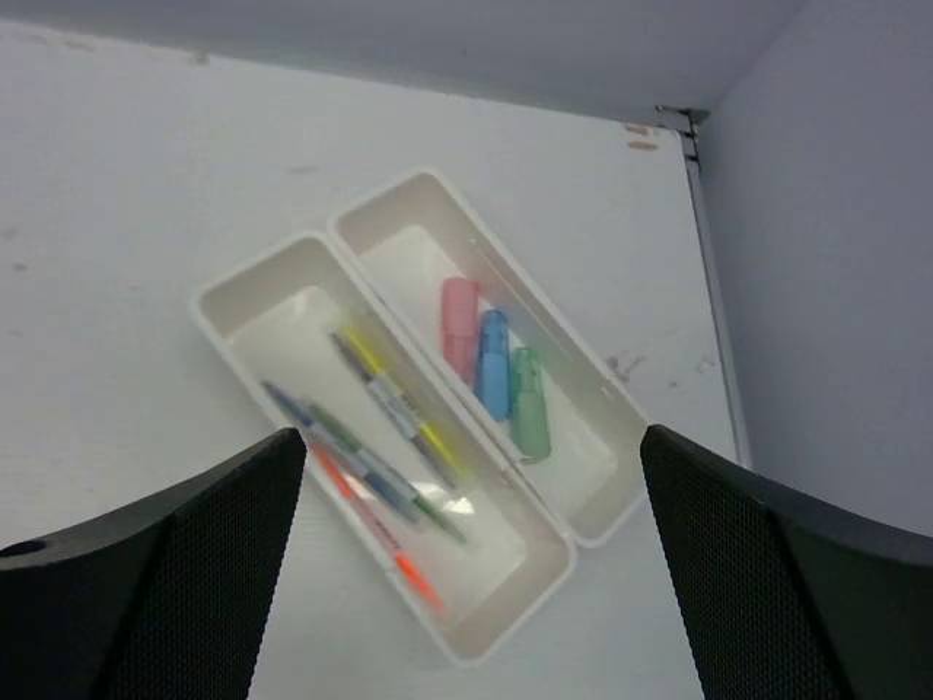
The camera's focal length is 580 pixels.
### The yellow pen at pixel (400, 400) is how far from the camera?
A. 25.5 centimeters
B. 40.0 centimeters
B. 40.0 centimeters

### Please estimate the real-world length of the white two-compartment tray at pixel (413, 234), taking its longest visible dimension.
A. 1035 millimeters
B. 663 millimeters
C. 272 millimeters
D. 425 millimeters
C. 272 millimeters

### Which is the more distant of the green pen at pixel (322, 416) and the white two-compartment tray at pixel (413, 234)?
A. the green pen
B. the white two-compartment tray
B. the white two-compartment tray

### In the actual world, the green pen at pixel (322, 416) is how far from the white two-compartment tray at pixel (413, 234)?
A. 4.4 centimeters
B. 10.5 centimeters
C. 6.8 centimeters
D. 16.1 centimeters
D. 16.1 centimeters

